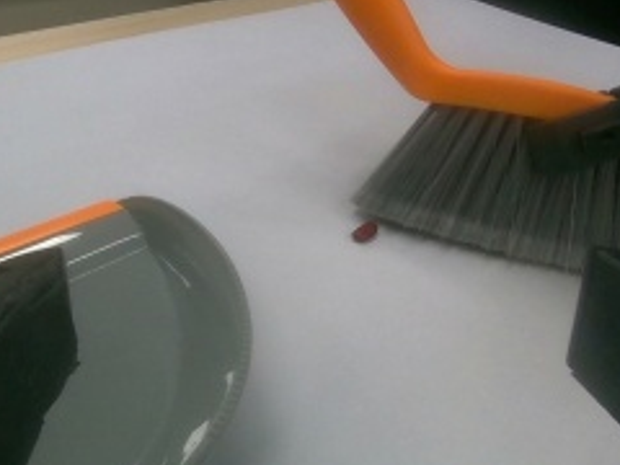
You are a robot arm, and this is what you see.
How far is the dustpan at (104, 352) away from the spot at pixel (135, 65)? (Unit: centimeters) Just the number.
Answer:
25.8
How far is the spot at pixel (156, 357) away from the spot at pixel (153, 321)? (Unit: centimeters) Just the number.
Answer:
1.7
How far is the spot at pixel (590, 228) away from the spot at pixel (140, 202)? (Unit: centimeters) Just the number.
Answer:
20.3
How far is the spot at pixel (399, 117) away from the spot at pixel (481, 368)? (Unit: centimeters) Just the number.
Answer:
20.8
Estimate the camera's range to the dustpan at (104, 352). (Unit: centimeters) Just the number.
Answer:
19.5
